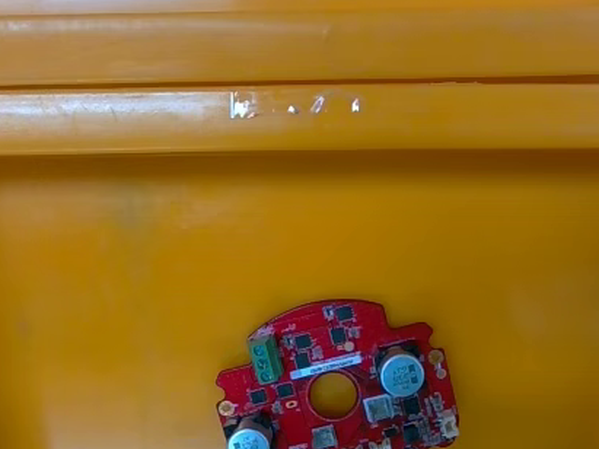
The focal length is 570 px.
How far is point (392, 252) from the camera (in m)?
0.214
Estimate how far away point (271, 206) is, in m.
0.208
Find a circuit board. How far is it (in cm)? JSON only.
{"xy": [334, 405], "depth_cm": 22.7}
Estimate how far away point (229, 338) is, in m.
0.224
